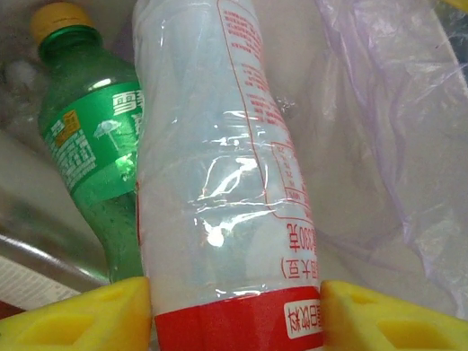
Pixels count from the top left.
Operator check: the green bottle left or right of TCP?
left
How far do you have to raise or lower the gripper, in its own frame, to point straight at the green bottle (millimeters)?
up: 38 millimetres
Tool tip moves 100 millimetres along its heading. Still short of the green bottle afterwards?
nope
